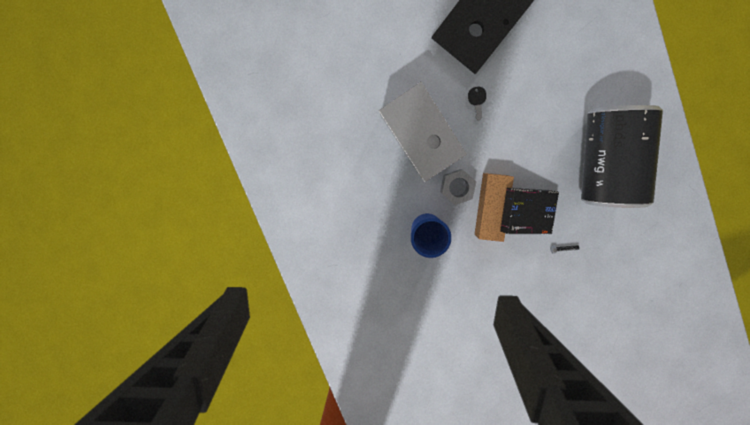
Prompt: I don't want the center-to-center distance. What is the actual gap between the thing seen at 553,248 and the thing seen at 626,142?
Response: 5.8 centimeters

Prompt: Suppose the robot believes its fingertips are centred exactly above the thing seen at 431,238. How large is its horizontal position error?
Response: 7.0 centimeters

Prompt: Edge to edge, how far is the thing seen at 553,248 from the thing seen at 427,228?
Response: 14.0 centimeters

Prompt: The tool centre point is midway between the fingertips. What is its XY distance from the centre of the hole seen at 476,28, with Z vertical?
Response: 22.5 centimeters

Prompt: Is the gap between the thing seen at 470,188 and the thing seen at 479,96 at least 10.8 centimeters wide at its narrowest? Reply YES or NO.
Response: NO

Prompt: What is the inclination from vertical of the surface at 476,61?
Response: 90 deg

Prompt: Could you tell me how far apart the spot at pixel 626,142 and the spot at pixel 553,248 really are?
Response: 15.3 centimeters

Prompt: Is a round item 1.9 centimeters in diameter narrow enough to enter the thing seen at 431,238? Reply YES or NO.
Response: YES

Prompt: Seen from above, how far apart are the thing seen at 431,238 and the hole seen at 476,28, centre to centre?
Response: 24.9 centimeters

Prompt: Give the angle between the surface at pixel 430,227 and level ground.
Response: 0 deg

